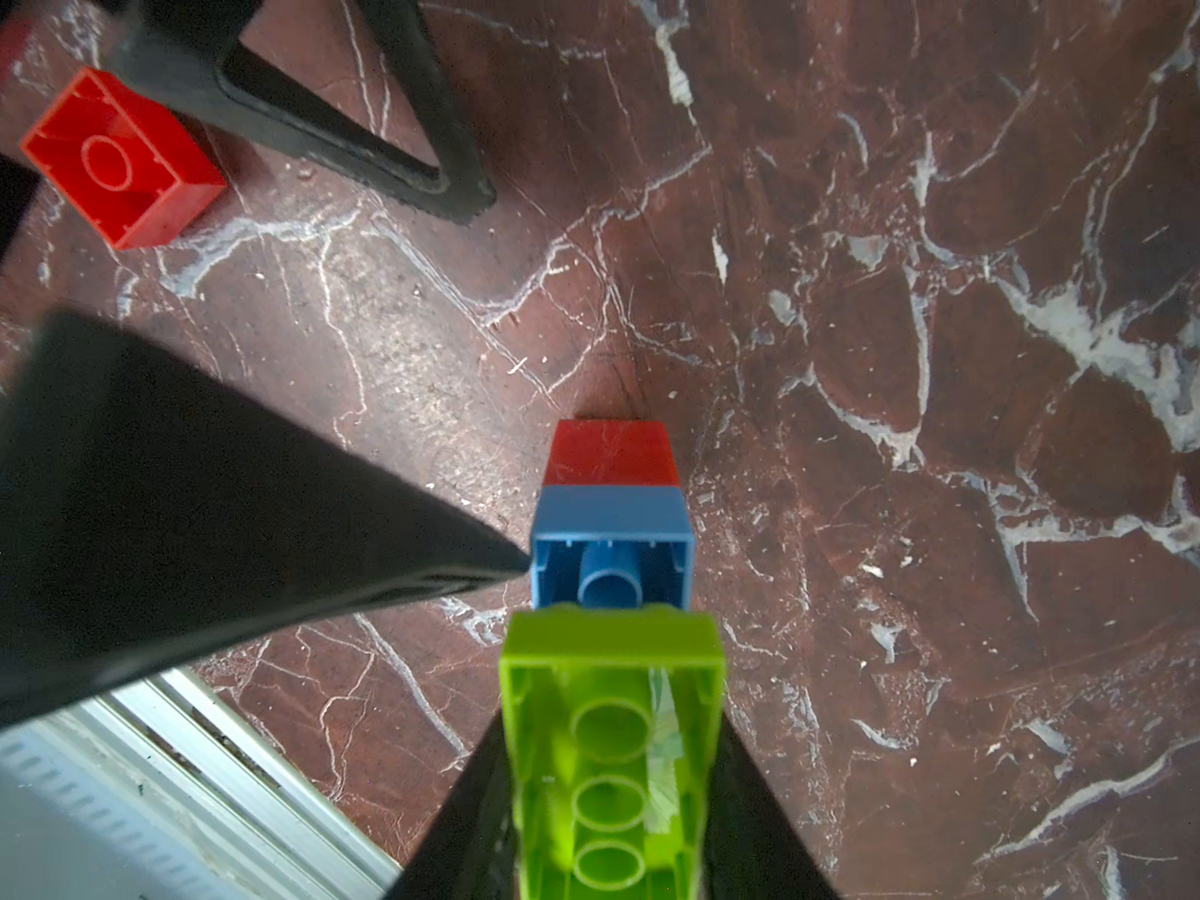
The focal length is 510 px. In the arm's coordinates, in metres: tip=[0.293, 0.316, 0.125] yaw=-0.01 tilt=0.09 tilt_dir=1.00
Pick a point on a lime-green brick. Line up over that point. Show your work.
Lime-green brick: at (611, 747)
Where the gripper would land: (610, 730)
Offset right in the image ≈ 0.000 m
Offset up in the image ≈ 0.013 m (measured in the arm's xy plane; from this camera angle, the point appears below the landing spot)
Image right, in the arm's axes = (cos(yaw), sin(yaw)) = (cos(-0.01), sin(-0.01)) = (1.000, -0.010)
Image up, in the arm's axes = (-sin(yaw), cos(yaw)) = (0.010, 1.000)
Move = offset right × image right + offset up × image up = 0.000 × (1.000, -0.010) + 0.013 × (0.010, 1.000) = (0.000, 0.013) m
Target = tip + move = (0.293, 0.316) + (0.000, 0.013) = (0.293, 0.329) m
Length of the move = √(0.000² + 0.013²) = 0.013 m
Lined up to begin with (within 0.02 m)? 0.013 < 0.02, so yes
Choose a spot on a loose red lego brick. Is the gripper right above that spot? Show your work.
Loose red lego brick: at (124, 160)
Where the gripper would land: (610, 730)
Offset right in the image ≈ -0.135 m
Offset up in the image ≈ 0.098 m
Image right, in the arm's axes = (cos(yaw), sin(yaw)) = (cos(-0.01), sin(-0.01)) = (1.000, -0.010)
Image up, in the arm's axes = (-sin(yaw), cos(yaw)) = (0.010, 1.000)
Move = offset right × image right + offset up × image up = -0.135 × (1.000, -0.010) + 0.098 × (0.010, 1.000) = (-0.134, 0.099) m
Target = tip + move = (0.293, 0.316) + (-0.134, 0.099) = (0.159, 0.415) m
Length of the move = √((-0.134)² + 0.099²) = 0.167 m
Lined up (within 0.02 m)? 0.167 ≥ 0.02, so no
